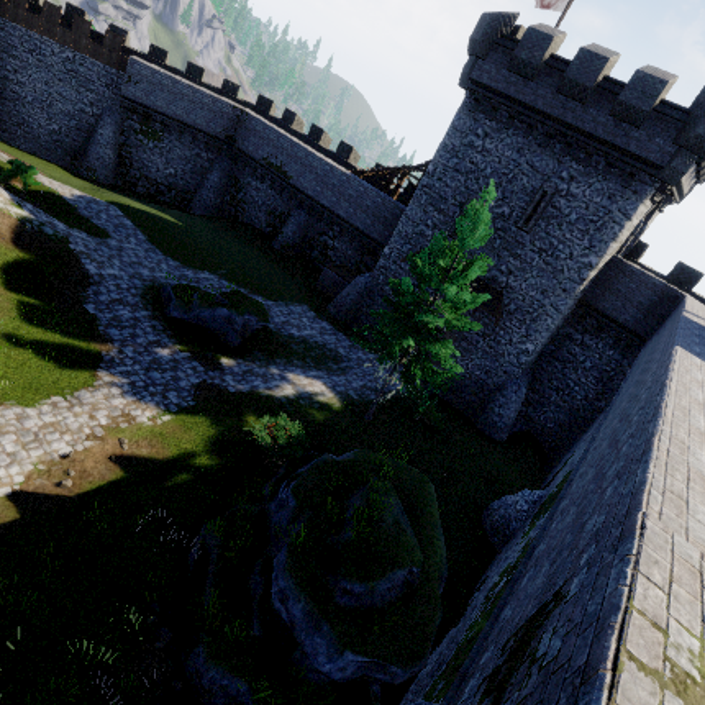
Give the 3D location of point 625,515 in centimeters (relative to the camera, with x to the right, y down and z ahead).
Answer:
(212, 127, 422)

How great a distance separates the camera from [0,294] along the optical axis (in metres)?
18.3

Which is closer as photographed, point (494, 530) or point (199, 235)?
point (494, 530)

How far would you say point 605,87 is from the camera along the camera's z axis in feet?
74.2

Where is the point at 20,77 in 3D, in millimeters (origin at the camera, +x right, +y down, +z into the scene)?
(-22862, -18919, 34830)

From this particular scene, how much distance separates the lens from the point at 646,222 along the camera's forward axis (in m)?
28.6

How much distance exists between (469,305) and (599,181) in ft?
33.1

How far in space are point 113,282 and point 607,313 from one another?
23342 mm

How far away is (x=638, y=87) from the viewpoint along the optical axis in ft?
71.1

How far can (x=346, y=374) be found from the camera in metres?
25.9

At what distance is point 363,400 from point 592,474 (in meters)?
16.9

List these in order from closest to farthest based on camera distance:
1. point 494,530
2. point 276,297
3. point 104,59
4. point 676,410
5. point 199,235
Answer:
1. point 676,410
2. point 494,530
3. point 276,297
4. point 199,235
5. point 104,59

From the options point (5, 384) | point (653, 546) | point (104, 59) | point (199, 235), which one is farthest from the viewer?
point (104, 59)

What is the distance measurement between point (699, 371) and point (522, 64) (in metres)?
19.4

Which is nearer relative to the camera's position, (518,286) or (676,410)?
(676,410)

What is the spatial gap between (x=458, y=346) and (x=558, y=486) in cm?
1125

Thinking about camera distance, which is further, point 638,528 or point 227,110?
point 227,110

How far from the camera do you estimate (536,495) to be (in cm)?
2044

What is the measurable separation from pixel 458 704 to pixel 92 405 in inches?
591

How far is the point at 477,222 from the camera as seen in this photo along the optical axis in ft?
61.9

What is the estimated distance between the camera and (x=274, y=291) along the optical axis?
29.9 metres

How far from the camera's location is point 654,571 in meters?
3.34

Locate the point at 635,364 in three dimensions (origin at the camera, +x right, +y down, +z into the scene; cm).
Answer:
(1021, 43, 1957)
